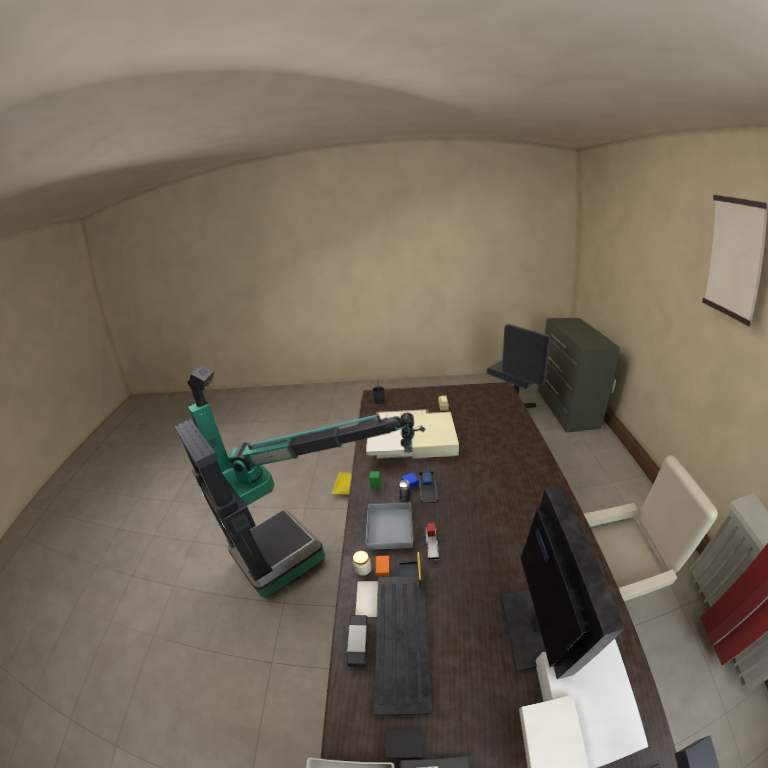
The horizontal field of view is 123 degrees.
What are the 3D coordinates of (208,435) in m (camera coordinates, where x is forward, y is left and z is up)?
(1.837, 0.986, -0.289)

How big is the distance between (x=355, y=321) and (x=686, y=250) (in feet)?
12.024

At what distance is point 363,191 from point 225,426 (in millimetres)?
3173

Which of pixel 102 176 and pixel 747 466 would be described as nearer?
pixel 747 466

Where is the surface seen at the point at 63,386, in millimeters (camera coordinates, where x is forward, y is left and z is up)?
(3472, 4319, -34)

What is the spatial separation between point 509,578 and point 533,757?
81.8 centimetres

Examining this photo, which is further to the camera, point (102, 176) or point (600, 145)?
point (600, 145)

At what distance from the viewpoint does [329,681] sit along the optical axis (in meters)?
1.036

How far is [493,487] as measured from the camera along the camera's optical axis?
1.862m

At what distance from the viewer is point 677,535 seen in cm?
128.1

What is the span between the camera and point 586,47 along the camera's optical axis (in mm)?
889

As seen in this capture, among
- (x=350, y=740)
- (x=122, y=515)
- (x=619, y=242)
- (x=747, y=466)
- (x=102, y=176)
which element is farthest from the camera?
(x=619, y=242)

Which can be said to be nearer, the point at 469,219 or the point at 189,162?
the point at 189,162

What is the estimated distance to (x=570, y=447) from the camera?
3.185 metres

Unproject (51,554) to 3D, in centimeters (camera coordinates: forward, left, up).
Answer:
(208.2, 317.0, -162.6)

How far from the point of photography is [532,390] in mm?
4213

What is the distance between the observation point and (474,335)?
4452mm

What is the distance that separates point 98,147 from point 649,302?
178.77 inches

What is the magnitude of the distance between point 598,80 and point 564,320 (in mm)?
2759

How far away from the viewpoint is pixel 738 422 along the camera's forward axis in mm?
1606

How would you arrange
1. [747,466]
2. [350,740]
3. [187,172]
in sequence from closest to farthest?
[350,740]
[747,466]
[187,172]

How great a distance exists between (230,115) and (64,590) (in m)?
3.904

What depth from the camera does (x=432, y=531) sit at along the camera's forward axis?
1578 millimetres
